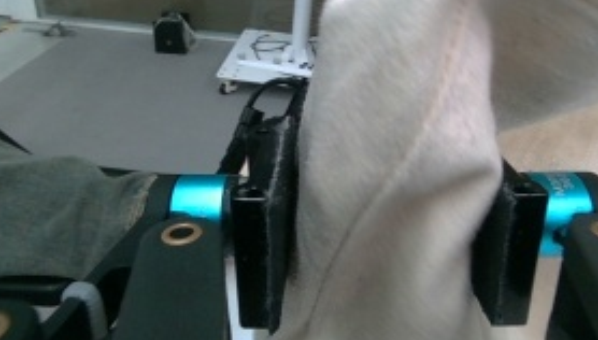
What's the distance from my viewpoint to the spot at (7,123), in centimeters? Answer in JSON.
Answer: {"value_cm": 182.9}
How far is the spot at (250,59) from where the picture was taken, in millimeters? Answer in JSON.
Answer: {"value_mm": 2239}
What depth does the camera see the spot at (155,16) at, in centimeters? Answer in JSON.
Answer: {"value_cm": 268.0}
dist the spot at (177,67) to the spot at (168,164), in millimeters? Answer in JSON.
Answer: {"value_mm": 865}
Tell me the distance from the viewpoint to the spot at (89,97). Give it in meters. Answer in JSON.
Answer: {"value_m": 2.057}
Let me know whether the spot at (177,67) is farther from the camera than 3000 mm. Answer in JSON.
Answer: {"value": false}
